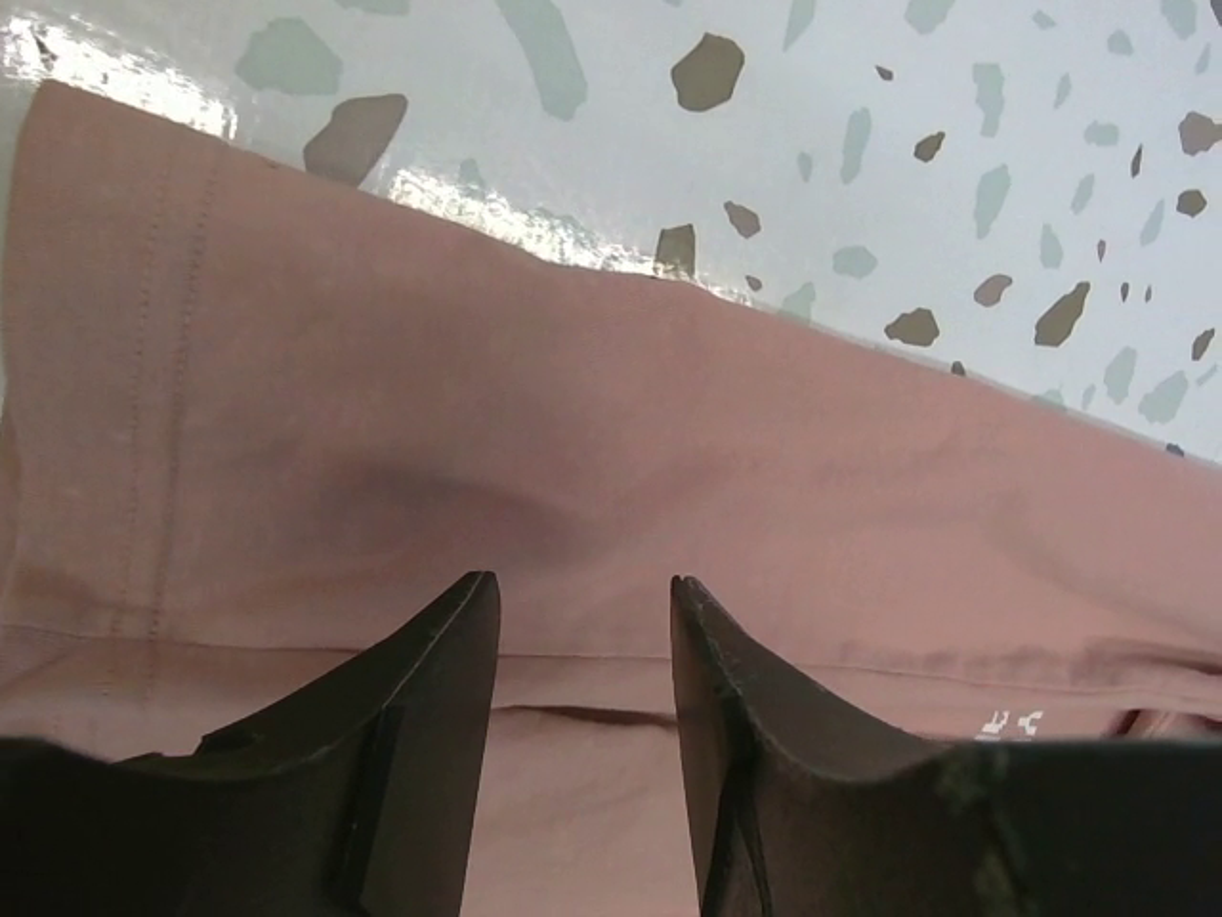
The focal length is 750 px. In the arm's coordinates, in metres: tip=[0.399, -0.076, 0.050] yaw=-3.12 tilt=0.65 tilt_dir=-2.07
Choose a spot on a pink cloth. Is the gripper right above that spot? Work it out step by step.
Pink cloth: at (298, 402)
Going straight down, the gripper lands at: (534, 523)
Gap right in the image ≈ -0.049 m
Gap up in the image ≈ 0.034 m
Image right, in the arm's axes = (cos(yaw), sin(yaw)) = (cos(-3.12), sin(-3.12)) = (-1.000, -0.022)
Image up, in the arm's axes = (-sin(yaw), cos(yaw)) = (0.022, -1.000)
Move = gap right × image right + gap up × image up = -0.049 × (-1.000, -0.022) + 0.034 × (0.022, -1.000) = (0.050, -0.033) m
New position = tip + move = (0.399, -0.076) + (0.050, -0.033) = (0.449, -0.109) m
Length of the move = √(0.050² + (-0.033)²) = 0.060 m
Lined up (within 0.02 m)? 0.060 ≥ 0.02, so no
